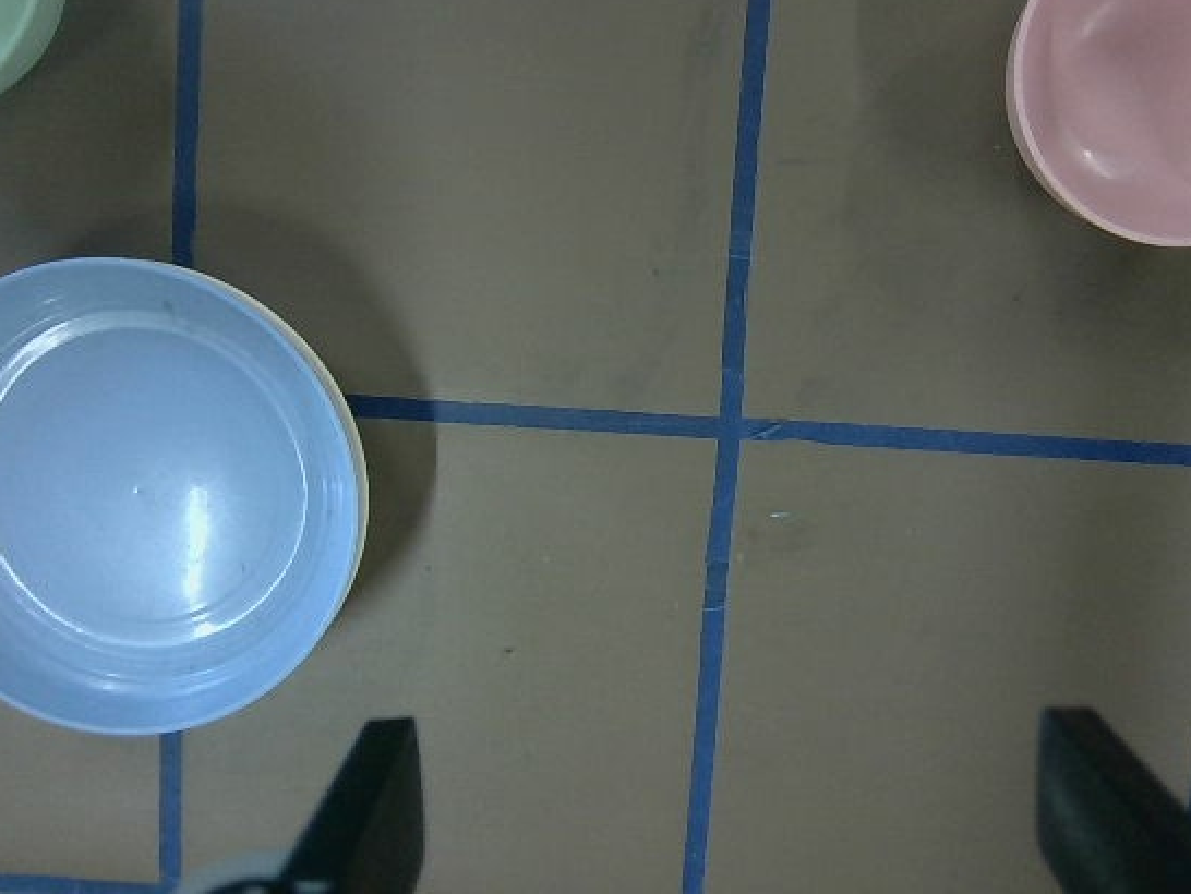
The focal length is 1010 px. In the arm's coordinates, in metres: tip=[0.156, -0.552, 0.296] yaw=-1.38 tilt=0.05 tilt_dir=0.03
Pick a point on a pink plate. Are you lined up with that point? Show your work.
Pink plate: pixel (1174, 64)
Spot straight below the gripper: (673, 468)
Offset right in the image: about 0.220 m
Offset up in the image: about 0.173 m
Image right, in the arm's axes = (cos(yaw), sin(yaw)) = (cos(-1.38), sin(-1.38)) = (0.190, -0.982)
Image up, in the arm's axes = (-sin(yaw), cos(yaw)) = (0.982, 0.190)
Move = offset right * image right + offset up * image up = 0.220 * (0.190, -0.982) + 0.173 * (0.982, 0.190) = (0.212, -0.183) m
Target = tip + move = (0.156, -0.552) + (0.212, -0.183) = (0.368, -0.735) m
Length of the move = sqrt(0.212^2 + (-0.183)^2) = 0.280 m
Lined up (within 0.02 m)? 0.280 >= 0.02, so no
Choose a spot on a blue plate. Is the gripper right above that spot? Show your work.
Blue plate: pixel (155, 478)
Spot straight below the gripper: (673, 468)
Offset right in the image: about -0.231 m
Offset up in the image: about 0.001 m
Image right, in the arm's axes = (cos(yaw), sin(yaw)) = (cos(-1.38), sin(-1.38)) = (0.190, -0.982)
Image up, in the arm's axes = (-sin(yaw), cos(yaw)) = (0.982, 0.190)
Move = offset right * image right + offset up * image up = -0.231 * (0.190, -0.982) + 0.001 * (0.982, 0.190) = (-0.043, 0.227) m
Target = tip + move = (0.156, -0.552) + (-0.043, 0.227) = (0.113, -0.325) m
Length of the move = sqrt((-0.043)^2 + 0.227^2) = 0.231 m
Lined up (within 0.02 m)? 0.231 >= 0.02, so no
